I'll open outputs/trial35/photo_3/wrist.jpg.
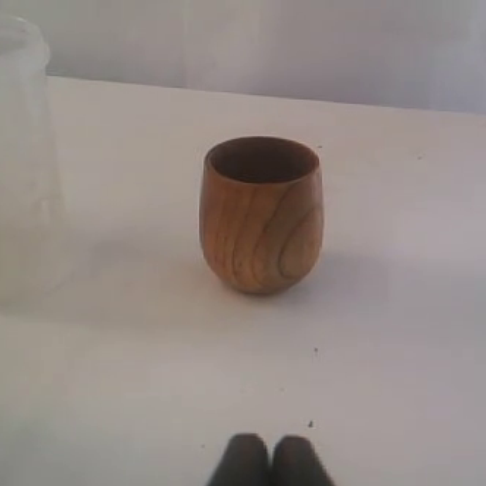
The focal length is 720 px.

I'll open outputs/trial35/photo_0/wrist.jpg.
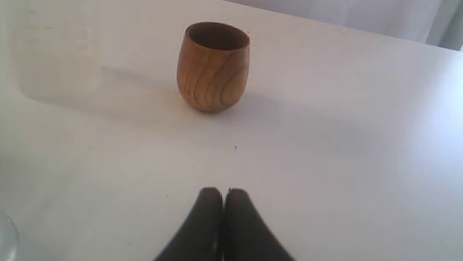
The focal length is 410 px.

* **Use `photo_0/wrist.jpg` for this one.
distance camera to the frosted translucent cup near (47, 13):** 36.7 cm
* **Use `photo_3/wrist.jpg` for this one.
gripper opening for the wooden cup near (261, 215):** 7.3 cm
